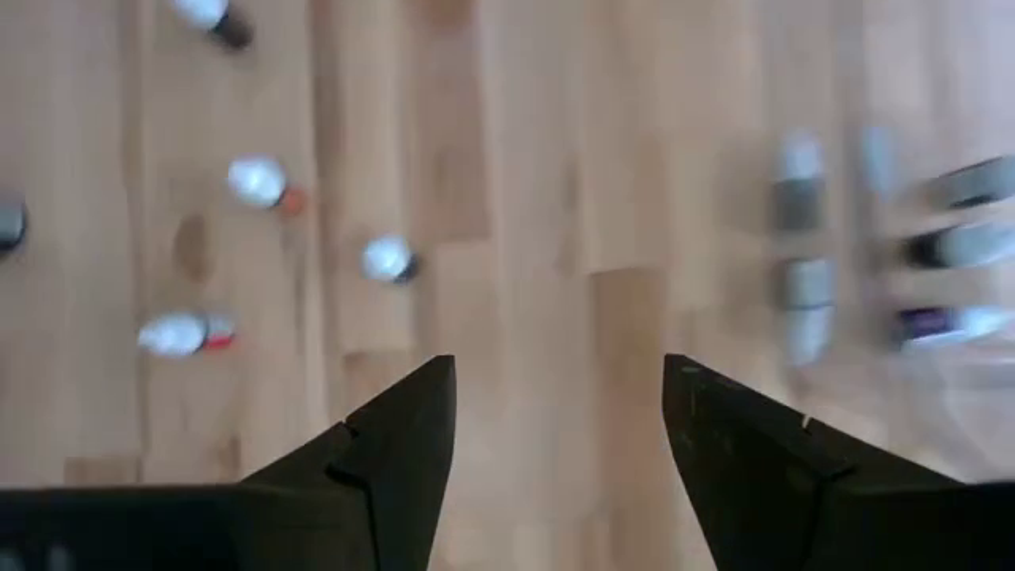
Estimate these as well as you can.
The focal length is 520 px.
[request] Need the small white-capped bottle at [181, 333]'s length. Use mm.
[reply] 43
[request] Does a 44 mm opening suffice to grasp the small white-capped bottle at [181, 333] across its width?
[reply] Yes.
